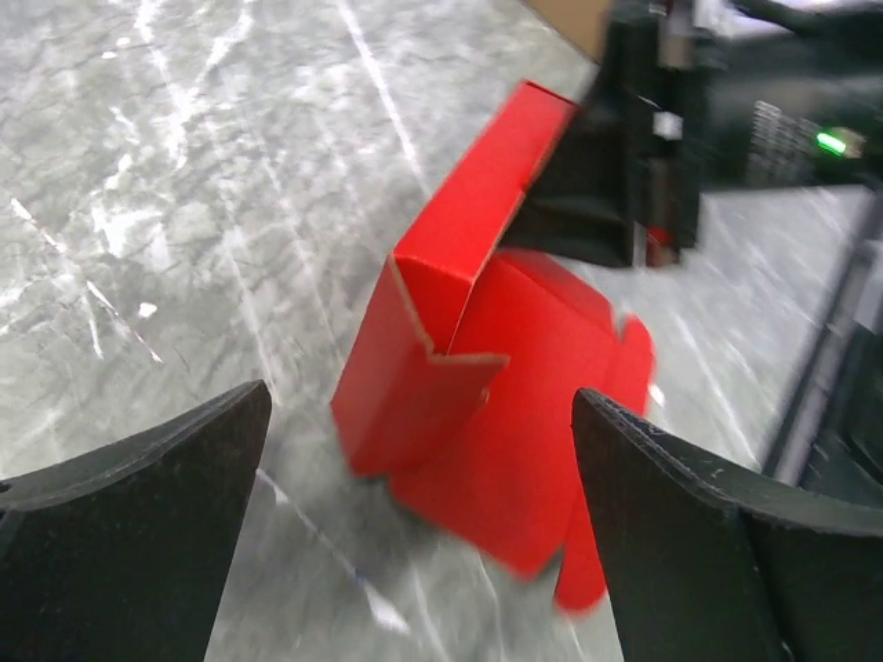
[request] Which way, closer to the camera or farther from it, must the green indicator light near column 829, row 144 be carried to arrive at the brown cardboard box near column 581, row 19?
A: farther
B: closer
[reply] A
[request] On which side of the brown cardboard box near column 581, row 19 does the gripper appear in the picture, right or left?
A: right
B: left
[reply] B
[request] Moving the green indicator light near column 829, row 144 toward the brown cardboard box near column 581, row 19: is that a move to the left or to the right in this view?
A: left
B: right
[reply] A
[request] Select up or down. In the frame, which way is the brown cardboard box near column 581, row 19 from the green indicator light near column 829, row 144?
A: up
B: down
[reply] A
